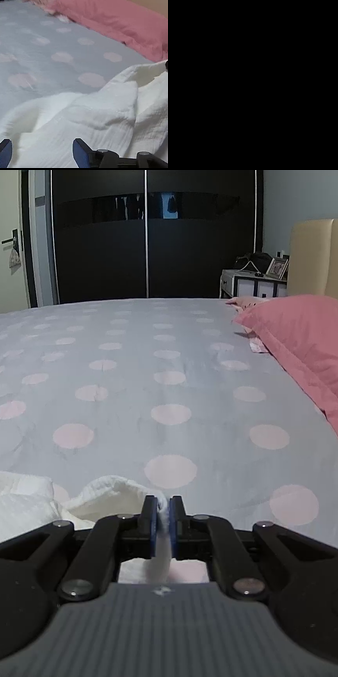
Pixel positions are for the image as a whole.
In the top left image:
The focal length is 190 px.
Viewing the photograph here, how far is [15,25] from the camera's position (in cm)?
83.1

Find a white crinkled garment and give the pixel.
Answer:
(93, 111)

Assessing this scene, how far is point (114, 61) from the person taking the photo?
613mm

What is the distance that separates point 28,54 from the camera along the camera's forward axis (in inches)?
23.02

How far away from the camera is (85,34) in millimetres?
800

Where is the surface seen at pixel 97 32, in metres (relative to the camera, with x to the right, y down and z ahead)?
(0.066, -0.236, 0.850)

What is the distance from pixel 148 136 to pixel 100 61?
0.41 meters

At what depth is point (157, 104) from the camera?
210mm

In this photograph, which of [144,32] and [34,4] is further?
[34,4]

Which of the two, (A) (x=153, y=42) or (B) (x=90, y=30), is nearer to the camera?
(A) (x=153, y=42)

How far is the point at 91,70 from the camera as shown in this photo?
54.4cm

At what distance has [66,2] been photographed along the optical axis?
3.139 feet

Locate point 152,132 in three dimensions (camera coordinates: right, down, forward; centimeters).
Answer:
(8.3, 5.5, 21.2)

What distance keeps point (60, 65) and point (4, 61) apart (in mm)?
171

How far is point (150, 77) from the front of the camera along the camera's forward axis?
0.25 meters

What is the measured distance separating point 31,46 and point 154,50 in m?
0.47

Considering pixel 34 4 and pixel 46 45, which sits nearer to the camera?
pixel 46 45

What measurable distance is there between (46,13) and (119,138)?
1022 millimetres
